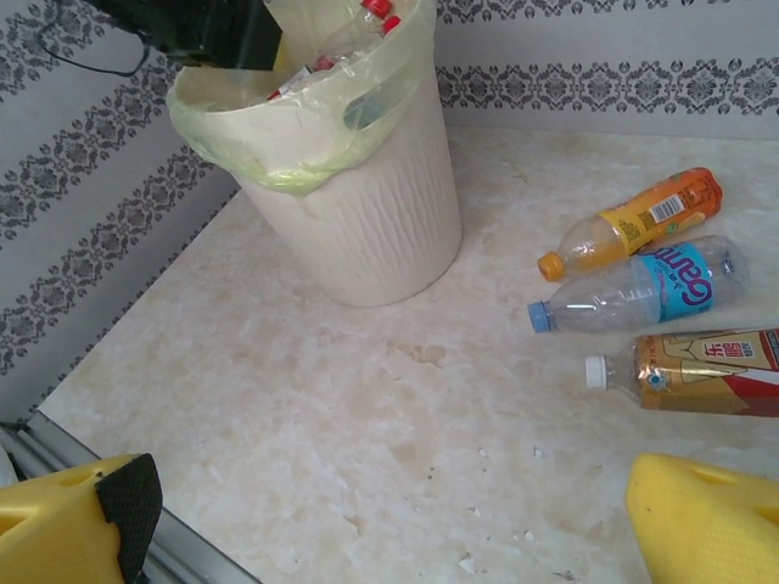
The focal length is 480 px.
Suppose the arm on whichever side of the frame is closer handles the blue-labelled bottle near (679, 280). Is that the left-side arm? no
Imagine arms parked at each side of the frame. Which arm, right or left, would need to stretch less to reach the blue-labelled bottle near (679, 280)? right
